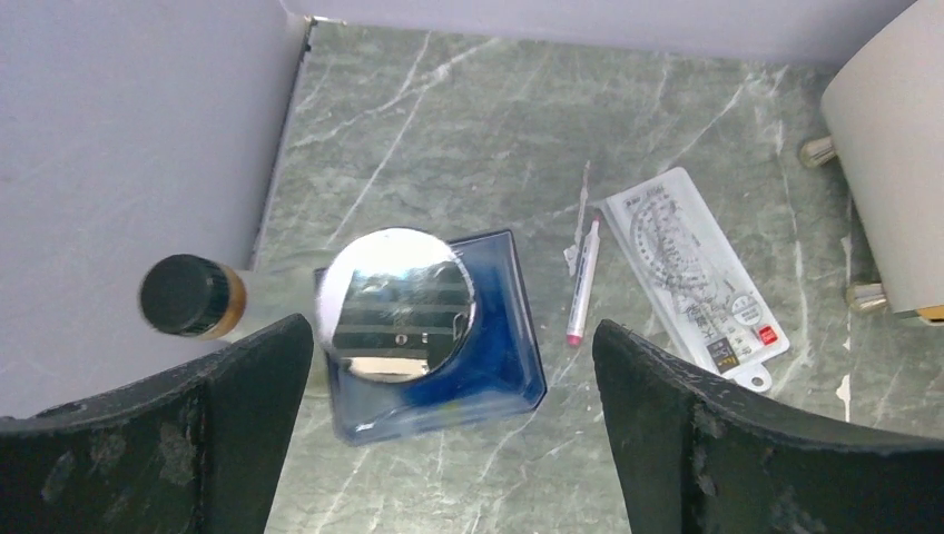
Should an alarm that triggers when the pen at pixel (583, 284) is right of the gripper in the camera view stay silent?
no

If the hand sits mid-frame, which side of it, right or left, has more room to spare because of the black cap at pixel (184, 295)?
right

Viewed from the camera, which direction does the white card at pixel (690, 278) move if it trades places with the black cap at pixel (184, 295): left or right?
left

Would a small leftward step of the gripper, as seen by the wrist camera, shrink its side-to-side gap to the white card at pixel (690, 278)?
no

